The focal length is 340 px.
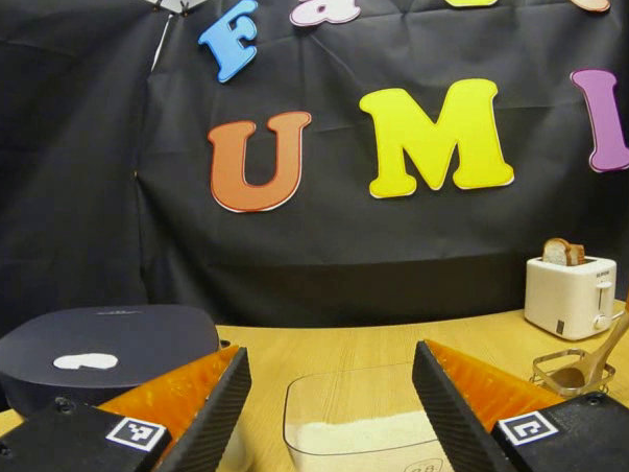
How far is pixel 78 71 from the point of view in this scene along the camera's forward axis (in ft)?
2.34

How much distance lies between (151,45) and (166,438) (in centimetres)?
132.5

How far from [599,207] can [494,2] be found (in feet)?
2.10

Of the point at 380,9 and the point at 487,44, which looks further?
the point at 380,9

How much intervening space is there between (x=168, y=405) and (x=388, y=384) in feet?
1.48

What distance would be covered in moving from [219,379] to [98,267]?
932 millimetres

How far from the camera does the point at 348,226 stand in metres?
0.75

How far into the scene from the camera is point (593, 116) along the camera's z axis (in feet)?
1.65

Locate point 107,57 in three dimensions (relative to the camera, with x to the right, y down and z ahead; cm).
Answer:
(-70.2, -63.9, 78.7)

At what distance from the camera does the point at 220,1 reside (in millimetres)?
891

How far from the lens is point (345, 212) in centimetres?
74.7

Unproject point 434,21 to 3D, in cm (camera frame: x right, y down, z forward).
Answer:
(29.6, -60.7, 62.7)

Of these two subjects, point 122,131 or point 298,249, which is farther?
point 122,131

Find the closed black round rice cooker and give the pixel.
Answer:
[103,357]

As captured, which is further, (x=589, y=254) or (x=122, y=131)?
(x=122, y=131)

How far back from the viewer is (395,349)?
1.994 ft

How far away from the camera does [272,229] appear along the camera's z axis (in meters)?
0.81

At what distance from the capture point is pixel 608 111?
1.576 feet
